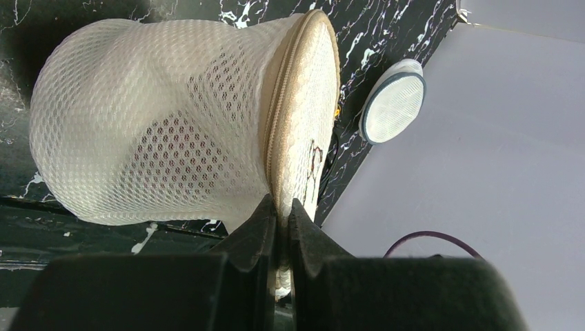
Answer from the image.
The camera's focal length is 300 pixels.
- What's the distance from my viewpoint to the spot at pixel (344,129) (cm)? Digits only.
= 62.2
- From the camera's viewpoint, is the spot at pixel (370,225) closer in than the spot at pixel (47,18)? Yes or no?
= No.
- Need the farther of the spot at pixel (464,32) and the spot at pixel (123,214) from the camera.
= spot at pixel (464,32)
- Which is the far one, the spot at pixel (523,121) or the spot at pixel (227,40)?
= spot at pixel (523,121)
